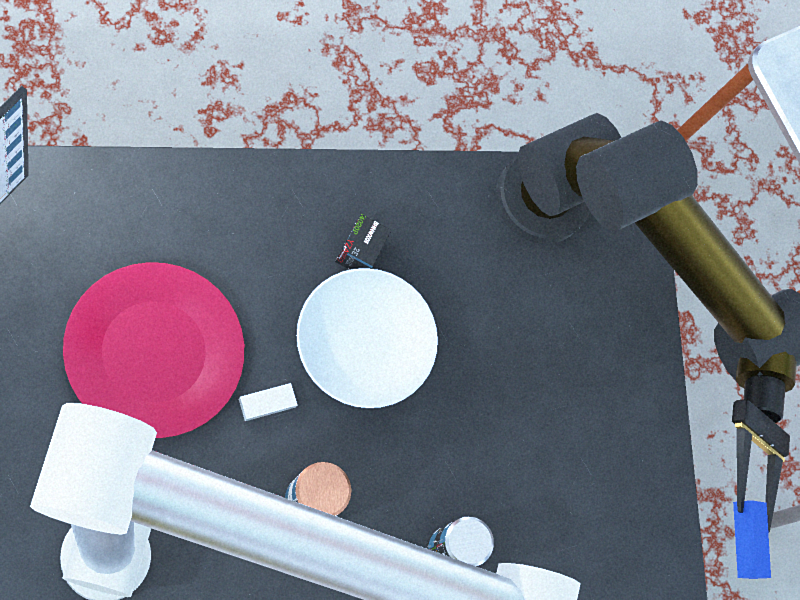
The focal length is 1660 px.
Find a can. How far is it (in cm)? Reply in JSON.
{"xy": [321, 488], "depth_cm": 217.7}
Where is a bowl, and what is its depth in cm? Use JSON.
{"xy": [367, 338], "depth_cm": 235.0}
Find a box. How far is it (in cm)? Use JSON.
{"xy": [363, 244], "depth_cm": 232.1}
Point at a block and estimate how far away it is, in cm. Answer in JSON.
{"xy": [752, 540], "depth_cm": 224.5}
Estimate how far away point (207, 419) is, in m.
2.26
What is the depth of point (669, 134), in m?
2.13
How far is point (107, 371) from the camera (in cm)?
226.3
